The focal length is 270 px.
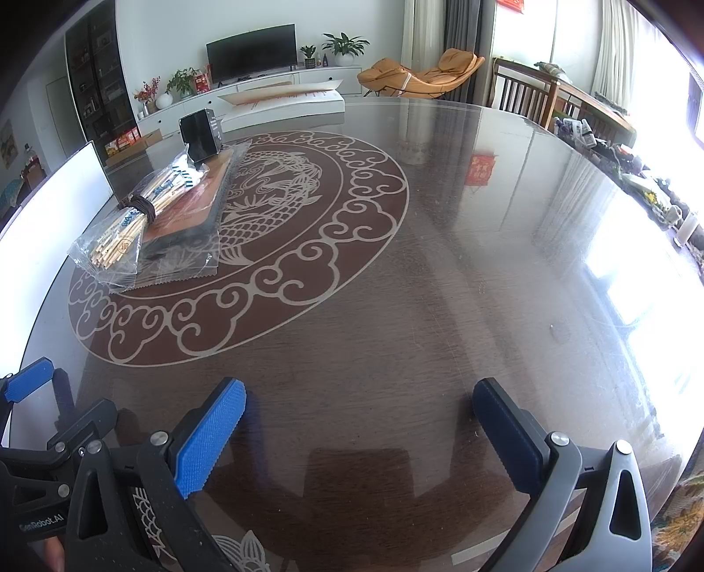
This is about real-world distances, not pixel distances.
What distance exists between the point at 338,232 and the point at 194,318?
10.6 cm

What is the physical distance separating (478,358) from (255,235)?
0.526ft

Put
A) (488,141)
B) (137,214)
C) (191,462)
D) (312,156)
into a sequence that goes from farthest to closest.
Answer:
(488,141) → (312,156) → (137,214) → (191,462)

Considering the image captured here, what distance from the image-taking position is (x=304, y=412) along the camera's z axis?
10.9 centimetres

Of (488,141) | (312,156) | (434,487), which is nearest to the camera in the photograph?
(434,487)

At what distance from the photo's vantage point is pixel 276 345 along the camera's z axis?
12.8 centimetres

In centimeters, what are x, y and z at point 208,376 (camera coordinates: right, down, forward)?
(-7.4, 3.7, 11.7)

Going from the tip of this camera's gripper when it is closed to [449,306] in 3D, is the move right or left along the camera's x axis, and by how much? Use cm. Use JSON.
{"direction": "right", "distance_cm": 4.9}

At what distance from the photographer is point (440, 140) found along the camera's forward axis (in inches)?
11.30

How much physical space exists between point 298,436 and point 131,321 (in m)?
0.14

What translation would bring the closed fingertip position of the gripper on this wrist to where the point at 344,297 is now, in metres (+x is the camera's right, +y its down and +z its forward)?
(-0.007, -0.039, 0.015)

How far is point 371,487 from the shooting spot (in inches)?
3.55

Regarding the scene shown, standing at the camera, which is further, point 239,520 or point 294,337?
point 294,337

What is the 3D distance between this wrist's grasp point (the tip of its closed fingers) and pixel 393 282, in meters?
0.06

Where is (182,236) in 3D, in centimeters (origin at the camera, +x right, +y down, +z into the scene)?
(-13.0, -5.0, 16.9)

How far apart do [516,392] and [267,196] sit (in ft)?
0.73

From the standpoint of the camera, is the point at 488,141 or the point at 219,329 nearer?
the point at 219,329

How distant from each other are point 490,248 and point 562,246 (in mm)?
81

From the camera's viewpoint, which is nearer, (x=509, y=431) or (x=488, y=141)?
(x=509, y=431)

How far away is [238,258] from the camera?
0.537 feet

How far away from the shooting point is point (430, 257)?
6.38 inches

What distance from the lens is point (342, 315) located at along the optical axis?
0.454 feet

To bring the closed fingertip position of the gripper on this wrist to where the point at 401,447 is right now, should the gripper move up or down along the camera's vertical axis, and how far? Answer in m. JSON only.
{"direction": "down", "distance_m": 0.024}

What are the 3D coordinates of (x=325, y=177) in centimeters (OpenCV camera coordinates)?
(-2.7, -11.1, 22.1)

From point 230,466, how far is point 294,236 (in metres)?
0.14

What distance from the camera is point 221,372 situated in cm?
11.9

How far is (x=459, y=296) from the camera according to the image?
0.14m
